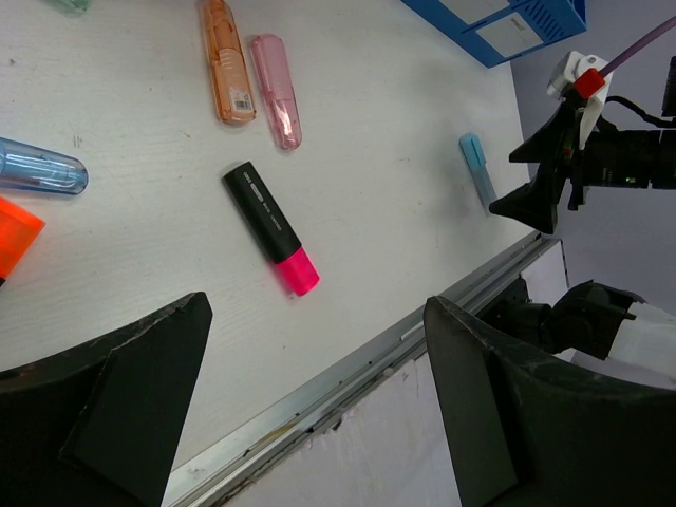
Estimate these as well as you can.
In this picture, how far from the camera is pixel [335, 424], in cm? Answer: About 34.9 cm from the camera.
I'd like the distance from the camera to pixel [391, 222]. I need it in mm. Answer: Approximately 417 mm.
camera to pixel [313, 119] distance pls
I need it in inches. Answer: It's 13.7 in away.
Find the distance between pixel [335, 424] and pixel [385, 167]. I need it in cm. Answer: approx 24.5 cm
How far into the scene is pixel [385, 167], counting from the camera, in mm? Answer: Pixel [385, 167] sits about 414 mm away.
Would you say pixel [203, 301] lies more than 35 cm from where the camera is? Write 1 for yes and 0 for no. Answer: 0
